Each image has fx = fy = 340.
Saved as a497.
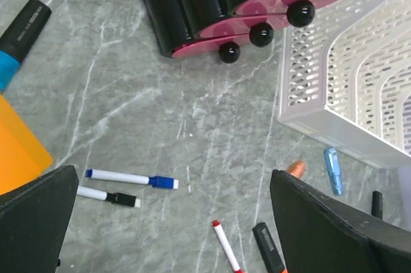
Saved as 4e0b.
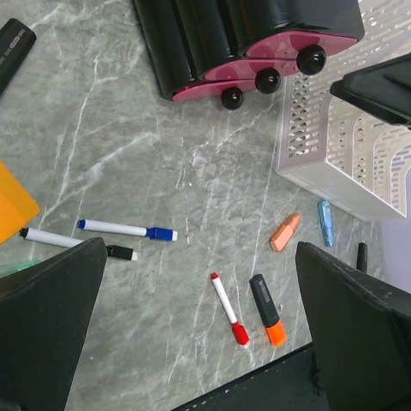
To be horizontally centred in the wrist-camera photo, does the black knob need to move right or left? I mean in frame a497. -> left
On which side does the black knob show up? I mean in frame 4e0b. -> right
